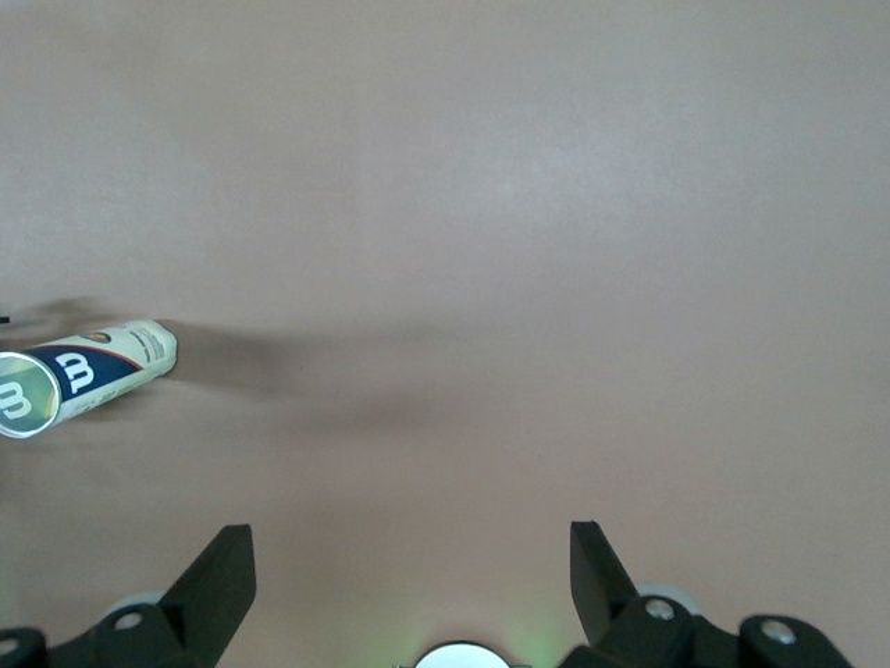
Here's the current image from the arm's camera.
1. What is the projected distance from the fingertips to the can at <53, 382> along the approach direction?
Approximately 29.8 cm
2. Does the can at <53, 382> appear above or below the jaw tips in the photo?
Above
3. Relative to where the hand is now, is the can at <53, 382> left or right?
Left
